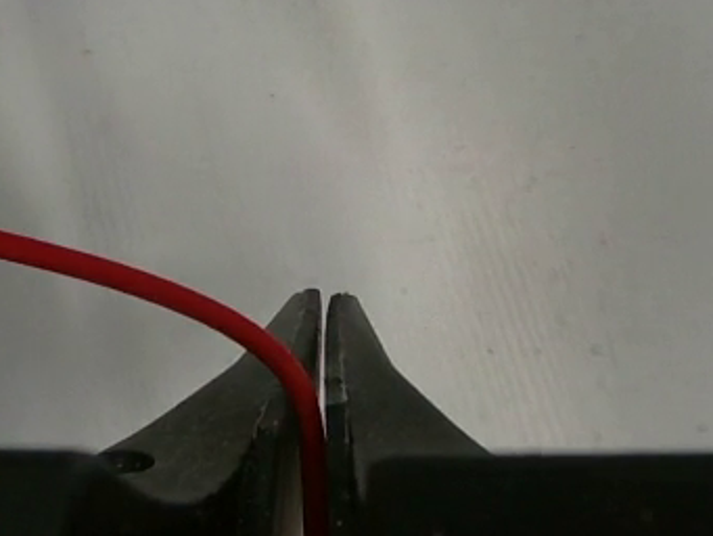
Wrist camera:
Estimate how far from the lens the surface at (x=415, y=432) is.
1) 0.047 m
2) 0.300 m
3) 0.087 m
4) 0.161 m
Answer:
3
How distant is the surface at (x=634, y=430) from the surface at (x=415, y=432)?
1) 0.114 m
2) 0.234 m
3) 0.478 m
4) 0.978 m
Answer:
2
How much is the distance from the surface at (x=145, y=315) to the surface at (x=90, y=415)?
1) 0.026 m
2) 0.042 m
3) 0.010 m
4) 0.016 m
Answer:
2
